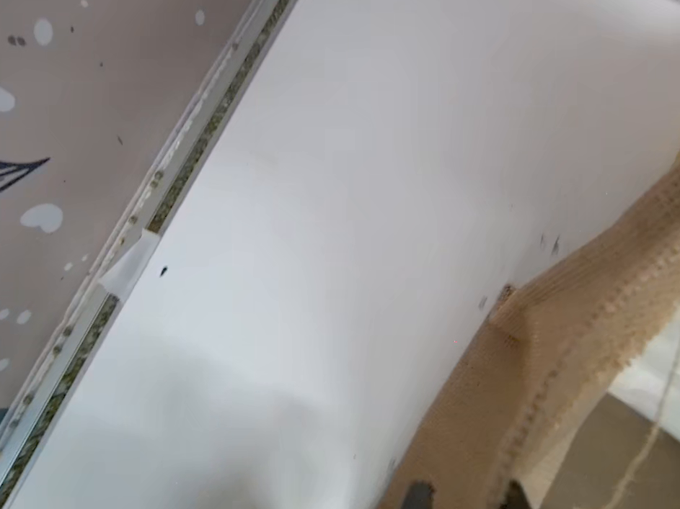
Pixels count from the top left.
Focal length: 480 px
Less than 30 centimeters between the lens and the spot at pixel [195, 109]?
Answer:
Nope.
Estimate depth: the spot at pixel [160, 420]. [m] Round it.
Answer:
Roughly 0.32 meters.
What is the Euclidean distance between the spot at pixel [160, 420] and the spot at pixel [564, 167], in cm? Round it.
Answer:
Roughly 29 centimeters.
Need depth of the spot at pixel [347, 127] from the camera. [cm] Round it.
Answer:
Roughly 34 centimeters.
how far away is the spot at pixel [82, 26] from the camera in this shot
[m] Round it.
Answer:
Roughly 0.31 meters.
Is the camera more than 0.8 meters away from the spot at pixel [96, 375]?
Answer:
Nope.
